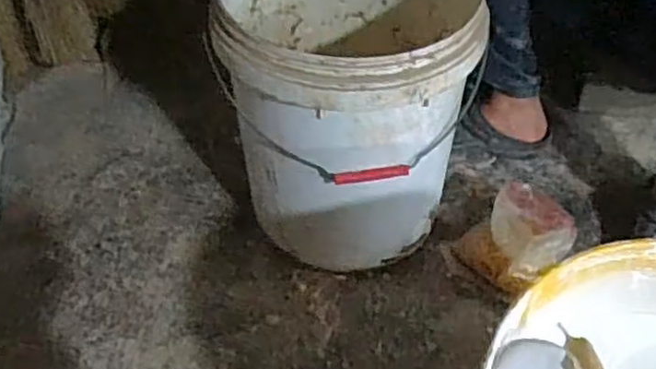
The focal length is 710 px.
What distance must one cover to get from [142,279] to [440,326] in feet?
1.300

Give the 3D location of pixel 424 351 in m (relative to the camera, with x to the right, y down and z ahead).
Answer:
(0.122, 0.207, 0.888)

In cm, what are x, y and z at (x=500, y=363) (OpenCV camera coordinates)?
(11.3, 11.6, 45.9)

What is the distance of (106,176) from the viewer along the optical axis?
1094 millimetres

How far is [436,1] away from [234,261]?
0.439 m

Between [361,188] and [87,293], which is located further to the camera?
[87,293]

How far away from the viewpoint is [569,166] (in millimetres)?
1091

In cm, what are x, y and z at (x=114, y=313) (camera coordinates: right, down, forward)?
(-26.5, 16.0, 92.8)

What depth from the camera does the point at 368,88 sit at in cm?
71.1

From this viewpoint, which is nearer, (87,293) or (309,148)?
(309,148)

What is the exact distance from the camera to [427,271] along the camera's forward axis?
3.216 ft

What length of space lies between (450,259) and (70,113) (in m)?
0.680

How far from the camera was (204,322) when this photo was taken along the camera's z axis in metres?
0.914

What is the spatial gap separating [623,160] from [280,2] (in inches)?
22.92

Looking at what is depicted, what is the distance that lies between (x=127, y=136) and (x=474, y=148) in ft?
1.803

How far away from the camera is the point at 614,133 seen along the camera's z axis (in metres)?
1.143

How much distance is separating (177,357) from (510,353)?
0.522 meters

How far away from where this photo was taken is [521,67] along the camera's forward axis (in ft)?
3.341

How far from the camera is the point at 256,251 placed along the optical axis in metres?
0.979

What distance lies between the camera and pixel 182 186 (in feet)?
3.517
